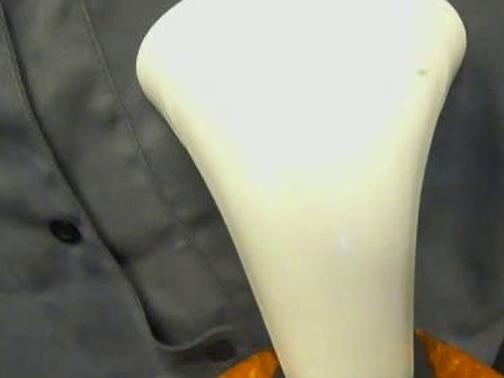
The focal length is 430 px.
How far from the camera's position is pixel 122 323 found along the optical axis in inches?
8.39

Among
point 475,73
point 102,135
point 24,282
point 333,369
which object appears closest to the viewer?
point 333,369

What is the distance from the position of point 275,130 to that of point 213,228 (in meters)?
0.09

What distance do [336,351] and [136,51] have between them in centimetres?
13.6

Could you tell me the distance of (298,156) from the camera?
109 mm

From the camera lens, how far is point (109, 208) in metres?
0.18

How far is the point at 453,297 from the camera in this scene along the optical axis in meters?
0.21

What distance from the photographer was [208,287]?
206mm

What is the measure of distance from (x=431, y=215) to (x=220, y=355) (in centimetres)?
14.5

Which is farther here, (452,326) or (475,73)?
(452,326)

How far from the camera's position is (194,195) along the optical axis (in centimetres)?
18.3

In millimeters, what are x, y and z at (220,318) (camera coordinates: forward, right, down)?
(215, -19, 77)

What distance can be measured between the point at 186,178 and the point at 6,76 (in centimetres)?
9.4

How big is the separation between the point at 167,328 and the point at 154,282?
0.04m

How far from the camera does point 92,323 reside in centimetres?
21.6

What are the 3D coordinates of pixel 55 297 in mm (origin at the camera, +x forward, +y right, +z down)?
(208, -109, 66)

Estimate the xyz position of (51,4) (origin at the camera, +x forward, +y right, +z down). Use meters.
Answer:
(0.141, -0.084, -0.079)

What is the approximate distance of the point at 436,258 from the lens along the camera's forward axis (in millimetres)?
200

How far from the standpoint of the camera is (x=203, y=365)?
9.05 inches

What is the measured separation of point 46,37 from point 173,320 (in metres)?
0.17

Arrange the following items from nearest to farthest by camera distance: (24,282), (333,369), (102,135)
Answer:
(333,369) → (102,135) → (24,282)

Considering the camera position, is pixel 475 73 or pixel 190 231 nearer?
pixel 475 73

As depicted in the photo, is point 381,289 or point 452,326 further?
point 452,326
